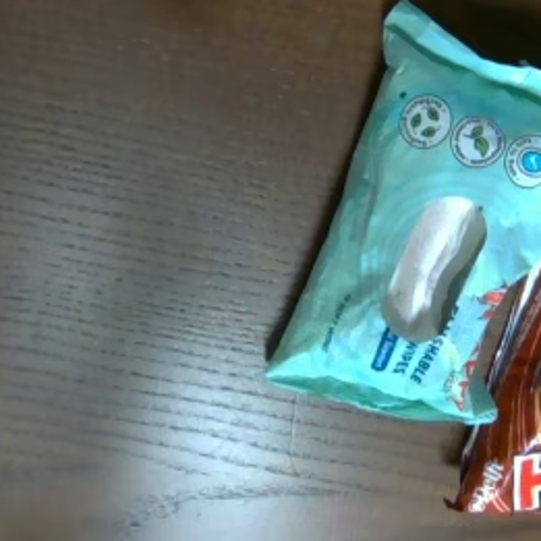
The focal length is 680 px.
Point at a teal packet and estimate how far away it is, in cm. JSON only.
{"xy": [496, 150], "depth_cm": 17.9}
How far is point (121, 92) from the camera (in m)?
0.204
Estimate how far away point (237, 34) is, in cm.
19.8
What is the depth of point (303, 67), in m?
0.202
